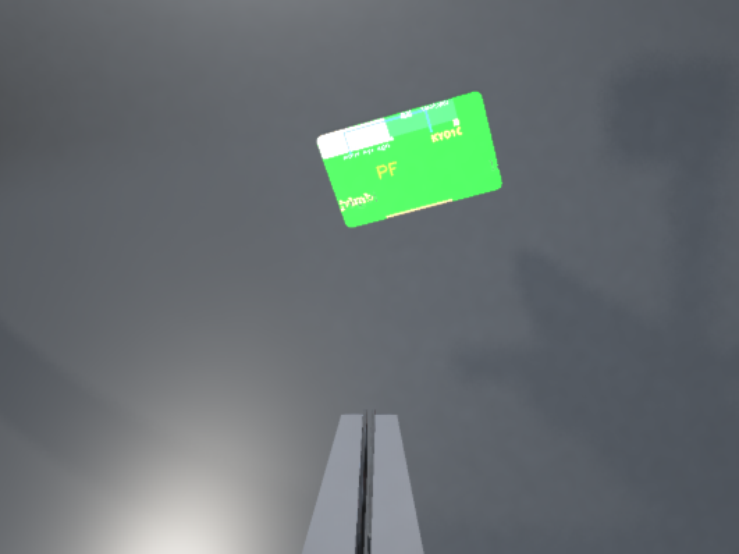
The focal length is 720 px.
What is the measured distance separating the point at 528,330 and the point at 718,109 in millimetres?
157

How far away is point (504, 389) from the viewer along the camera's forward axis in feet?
1.47

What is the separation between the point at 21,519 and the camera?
520mm

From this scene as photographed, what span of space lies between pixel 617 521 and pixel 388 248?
0.27m

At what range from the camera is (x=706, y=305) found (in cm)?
41.5

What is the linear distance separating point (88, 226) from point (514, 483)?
31.7 centimetres

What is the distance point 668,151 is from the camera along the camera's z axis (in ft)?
1.21

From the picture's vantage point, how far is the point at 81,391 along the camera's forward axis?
18.07 inches

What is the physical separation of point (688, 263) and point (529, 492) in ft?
0.63

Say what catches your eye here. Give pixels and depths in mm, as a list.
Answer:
- card (411, 160): 374 mm

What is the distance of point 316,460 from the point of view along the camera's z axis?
0.48 metres

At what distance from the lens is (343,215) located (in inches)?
15.41

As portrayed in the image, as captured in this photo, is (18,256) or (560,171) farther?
(18,256)

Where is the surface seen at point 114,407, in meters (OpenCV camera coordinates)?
(-0.163, 0.083, 0.465)

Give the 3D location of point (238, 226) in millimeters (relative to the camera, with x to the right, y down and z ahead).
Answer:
(-72, -28, 397)

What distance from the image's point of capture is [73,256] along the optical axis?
40.9 cm

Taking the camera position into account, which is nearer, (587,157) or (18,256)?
(587,157)
